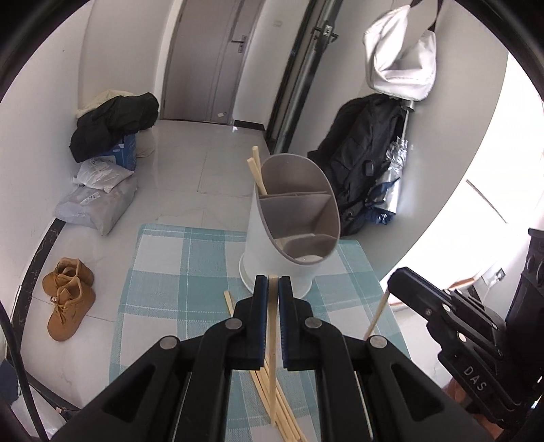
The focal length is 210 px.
Question: How far are the spot at column 406, row 86 and the spot at column 407, row 313 from each other? (in centimetres) Return JSON.
Answer: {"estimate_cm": 102.2}

Question: What depth does the camera see the spot at column 206, row 194 at? (in centimetres) Return JSON.
Answer: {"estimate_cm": 114.3}

Question: between the spot at column 407, row 313 and the spot at column 417, row 301 which is further from camera
Return JSON.
Answer: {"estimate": "spot at column 407, row 313"}

